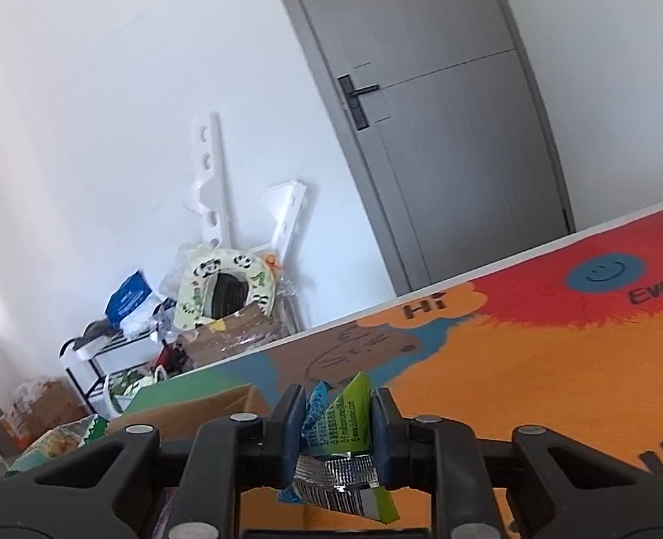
point x=312, y=245 depth from viewpoint (centimeters):
203
depth to point x=586, y=60 (centimeters):
128
nearer the camera, point x=205, y=475 or the colourful table mat at x=612, y=373:
point x=205, y=475
camera depth of point x=559, y=163 (centimeters):
185
how much farther point x=424, y=29 is than point x=510, y=428 (centimeters):
142
point x=282, y=19 distance to camera (centimeters):
175
